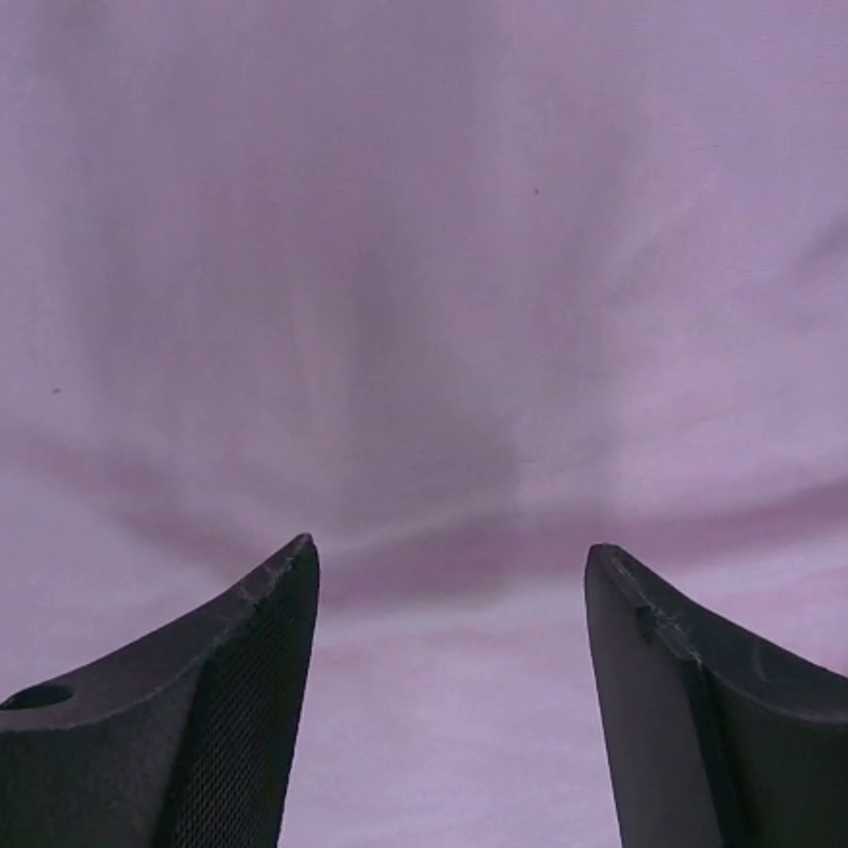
TCP to the pink cloth near [469, 291] along tool axis (cm): 5.0
L/R offset to the pink cloth near [469, 291] (cm): 0.3 right
